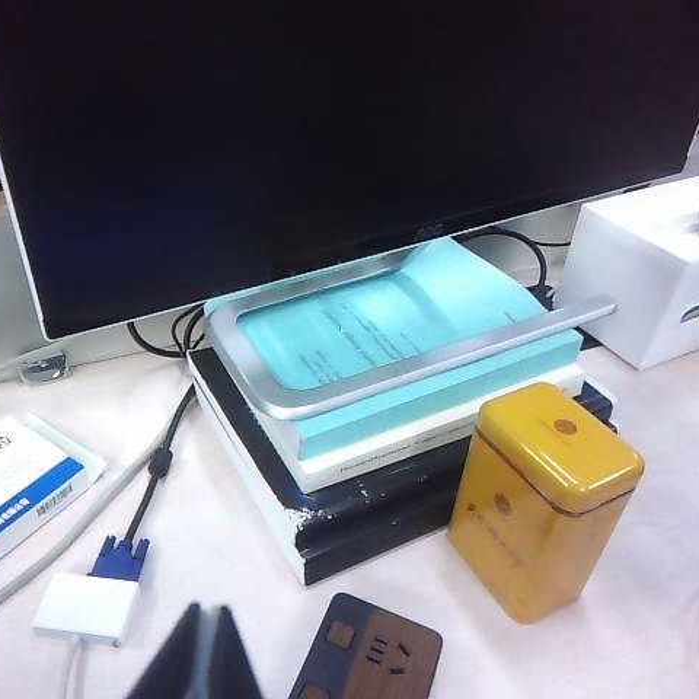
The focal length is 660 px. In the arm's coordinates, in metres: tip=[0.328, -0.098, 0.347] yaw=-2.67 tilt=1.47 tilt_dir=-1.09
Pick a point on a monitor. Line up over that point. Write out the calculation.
Monitor: pixel (197, 152)
Going straight down, the gripper lands: below the picture
Gap right in the picture ≈ -0.037 m
Gap up in the picture ≈ 0.296 m
Picture right, in the arm's axes = (cos(yaw), sin(yaw)) = (cos(-2.67), sin(-2.67)) = (-0.891, -0.454)
Picture up, in the arm's axes = (-sin(yaw), cos(yaw)) = (0.454, -0.891)
Move = gap right × picture right + gap up × picture up = -0.037 × (-0.891, -0.454) + 0.296 × (0.454, -0.891) = (0.167, -0.247) m
Goal = tip + move = (0.328, -0.098) + (0.167, -0.247) = (0.495, -0.345) m
Length of the move = √(0.167² + (-0.247)²) = 0.298 m
Lined up before moving (within 0.02 m)? 0.298 ≥ 0.02, so no
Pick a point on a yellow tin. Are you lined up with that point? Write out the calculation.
Yellow tin: pixel (549, 476)
Going straight down, the gripper lands: below the picture
Gap right in the picture ≈ 0.149 m
Gap up in the picture ≈ 0.206 m
Picture right, in the arm's axes = (cos(yaw), sin(yaw)) = (cos(-2.67), sin(-2.67)) = (-0.891, -0.454)
Picture up, in the arm's axes = (-sin(yaw), cos(yaw)) = (0.454, -0.891)
Move = gap right × picture right + gap up × picture up = 0.149 × (-0.891, -0.454) + 0.206 × (0.454, -0.891) = (-0.039, -0.251) m
Goal = tip + move = (0.328, -0.098) + (-0.039, -0.251) = (0.289, -0.349) m
Length of the move = √((-0.039)² + (-0.251)²) = 0.254 m
Lined up (within 0.02 m)? 0.254 ≥ 0.02, so no
